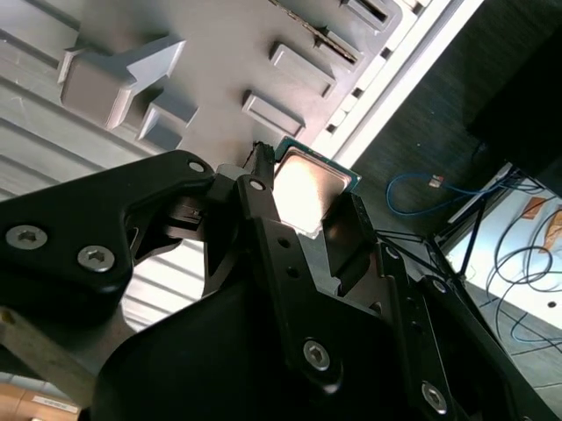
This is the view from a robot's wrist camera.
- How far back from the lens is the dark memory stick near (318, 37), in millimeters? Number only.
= 280
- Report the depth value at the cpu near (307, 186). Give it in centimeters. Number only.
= 15.0
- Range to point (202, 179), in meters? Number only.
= 0.109
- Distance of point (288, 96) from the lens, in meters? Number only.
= 0.311
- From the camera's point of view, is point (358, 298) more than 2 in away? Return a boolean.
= true
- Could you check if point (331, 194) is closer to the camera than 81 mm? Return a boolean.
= false
